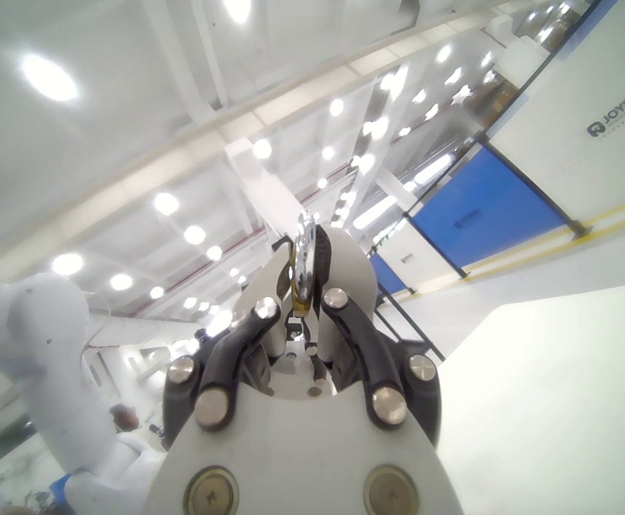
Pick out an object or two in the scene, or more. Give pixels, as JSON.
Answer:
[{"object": "brass lock", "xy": [301, 273]}]

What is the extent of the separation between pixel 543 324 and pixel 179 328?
26.690 ft

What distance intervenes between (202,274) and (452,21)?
26.660ft

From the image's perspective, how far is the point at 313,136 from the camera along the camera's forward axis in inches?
195.02

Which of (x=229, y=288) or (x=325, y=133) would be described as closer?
(x=325, y=133)

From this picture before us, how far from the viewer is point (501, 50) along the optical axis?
5031mm

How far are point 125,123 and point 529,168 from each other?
476.4 centimetres

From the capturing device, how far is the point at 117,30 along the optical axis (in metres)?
2.392

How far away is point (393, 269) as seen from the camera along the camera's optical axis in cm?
411.6

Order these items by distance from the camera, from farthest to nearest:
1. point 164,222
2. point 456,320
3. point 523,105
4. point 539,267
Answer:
point 164,222 > point 456,320 > point 539,267 > point 523,105

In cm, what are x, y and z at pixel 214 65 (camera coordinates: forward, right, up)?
(318.7, -136.4, 261.0)

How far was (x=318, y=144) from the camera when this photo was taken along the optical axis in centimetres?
521.3

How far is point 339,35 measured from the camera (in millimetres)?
3927

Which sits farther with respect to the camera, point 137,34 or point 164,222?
point 164,222

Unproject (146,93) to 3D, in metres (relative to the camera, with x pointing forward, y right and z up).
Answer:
(3.062, -2.250, 2.140)

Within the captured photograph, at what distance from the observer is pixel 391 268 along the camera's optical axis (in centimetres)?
413.9

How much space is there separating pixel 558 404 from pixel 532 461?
8.5 cm

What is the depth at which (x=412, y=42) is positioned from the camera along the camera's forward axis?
4.248 meters
